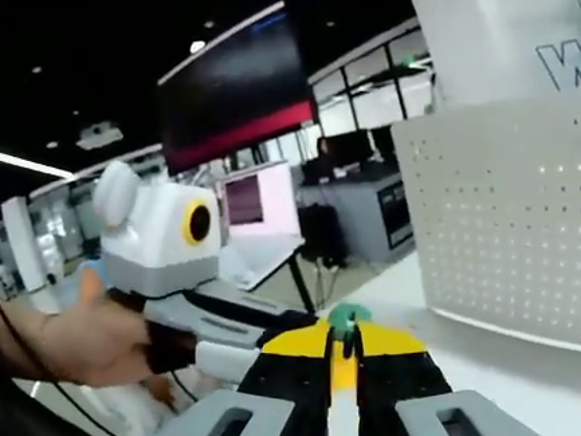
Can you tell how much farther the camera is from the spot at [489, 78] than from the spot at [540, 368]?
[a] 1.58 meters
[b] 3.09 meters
a
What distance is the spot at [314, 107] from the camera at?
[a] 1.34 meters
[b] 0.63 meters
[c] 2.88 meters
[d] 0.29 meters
b
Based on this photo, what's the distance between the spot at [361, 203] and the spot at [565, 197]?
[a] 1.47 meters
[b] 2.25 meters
b
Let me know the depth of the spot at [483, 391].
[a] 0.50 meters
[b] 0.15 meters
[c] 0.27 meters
c
